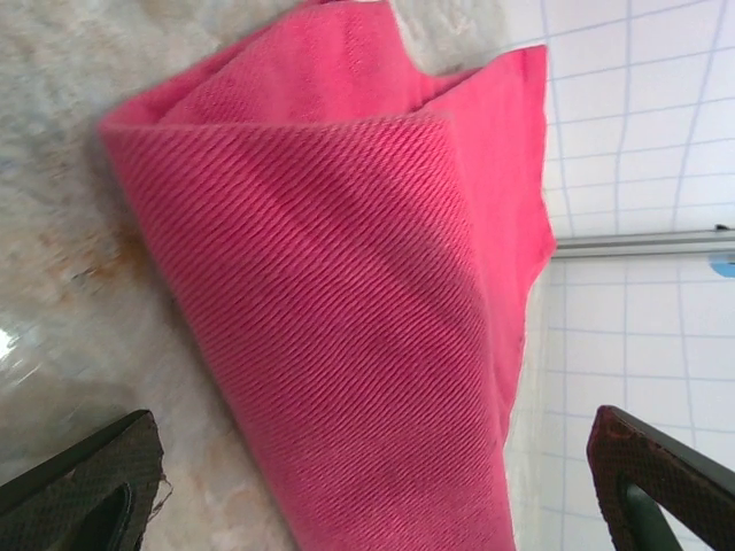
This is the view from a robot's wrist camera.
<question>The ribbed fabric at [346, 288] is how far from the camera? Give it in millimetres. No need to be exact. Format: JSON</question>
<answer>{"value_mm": 96}</answer>
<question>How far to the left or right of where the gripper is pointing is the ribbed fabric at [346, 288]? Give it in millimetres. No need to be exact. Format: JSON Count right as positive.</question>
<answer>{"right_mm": -6}</answer>
